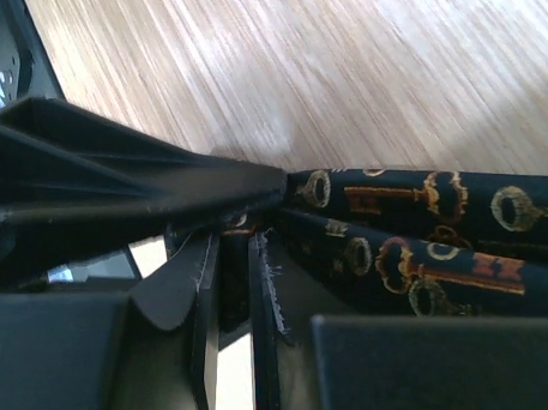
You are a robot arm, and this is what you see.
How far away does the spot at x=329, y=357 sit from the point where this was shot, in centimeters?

3.7 cm.

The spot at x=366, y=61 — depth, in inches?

The camera is 4.3 in from the spot at x=366, y=61.

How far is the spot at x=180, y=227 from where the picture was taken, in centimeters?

It's roughly 11.5 cm from the lens.

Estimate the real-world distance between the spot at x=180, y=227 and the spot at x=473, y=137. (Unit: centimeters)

I get 6.8 cm.

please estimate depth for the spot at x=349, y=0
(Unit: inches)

Somewhere near 4.3 in.

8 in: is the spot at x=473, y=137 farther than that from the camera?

No.

